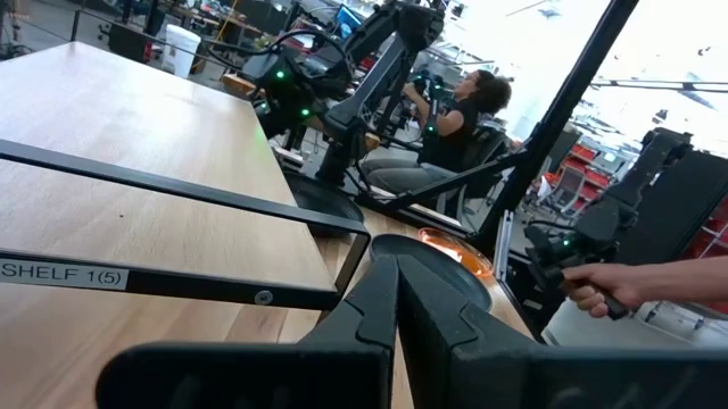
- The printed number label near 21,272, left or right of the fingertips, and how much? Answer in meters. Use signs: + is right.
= -0.12
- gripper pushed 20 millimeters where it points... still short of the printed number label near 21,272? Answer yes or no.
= No
